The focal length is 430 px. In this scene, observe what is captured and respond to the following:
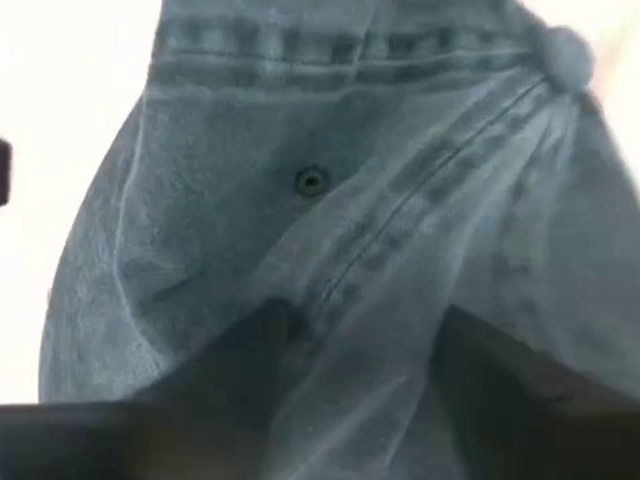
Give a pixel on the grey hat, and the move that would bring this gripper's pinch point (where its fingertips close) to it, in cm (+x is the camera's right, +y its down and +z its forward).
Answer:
(348, 240), offset (-0.4, -1.9, -1.0)

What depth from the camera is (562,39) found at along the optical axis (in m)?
0.114

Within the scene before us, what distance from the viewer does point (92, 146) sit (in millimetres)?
156

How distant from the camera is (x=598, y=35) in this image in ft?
0.381

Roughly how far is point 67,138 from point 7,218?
0.155ft

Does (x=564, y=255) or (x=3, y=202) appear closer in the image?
(x=564, y=255)

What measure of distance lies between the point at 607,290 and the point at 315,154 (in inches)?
3.58

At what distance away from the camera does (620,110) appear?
12.0cm

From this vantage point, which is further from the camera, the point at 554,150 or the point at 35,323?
the point at 35,323

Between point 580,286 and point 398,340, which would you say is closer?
point 398,340

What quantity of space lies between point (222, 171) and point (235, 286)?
0.092 feet

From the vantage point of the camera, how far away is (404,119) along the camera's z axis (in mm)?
107

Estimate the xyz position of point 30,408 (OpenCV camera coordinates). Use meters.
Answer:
(-0.023, 0.014, 0.034)

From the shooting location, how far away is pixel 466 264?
4.29 inches

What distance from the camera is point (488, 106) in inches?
4.21

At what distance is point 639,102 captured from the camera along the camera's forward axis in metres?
0.118

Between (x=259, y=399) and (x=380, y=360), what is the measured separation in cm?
3.1

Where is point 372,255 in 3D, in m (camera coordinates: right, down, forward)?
(0.012, 0.003, 0.098)
